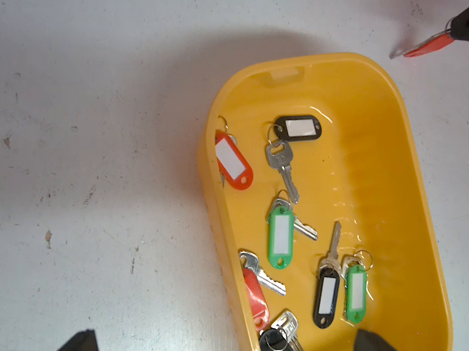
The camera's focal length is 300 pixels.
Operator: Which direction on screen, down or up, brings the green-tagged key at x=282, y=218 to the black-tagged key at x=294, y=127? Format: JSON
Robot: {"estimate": "up"}
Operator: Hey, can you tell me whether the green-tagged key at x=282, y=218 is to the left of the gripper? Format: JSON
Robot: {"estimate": false}
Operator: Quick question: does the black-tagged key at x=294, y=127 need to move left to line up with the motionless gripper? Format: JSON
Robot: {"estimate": true}
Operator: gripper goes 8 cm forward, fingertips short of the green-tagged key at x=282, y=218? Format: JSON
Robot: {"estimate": true}
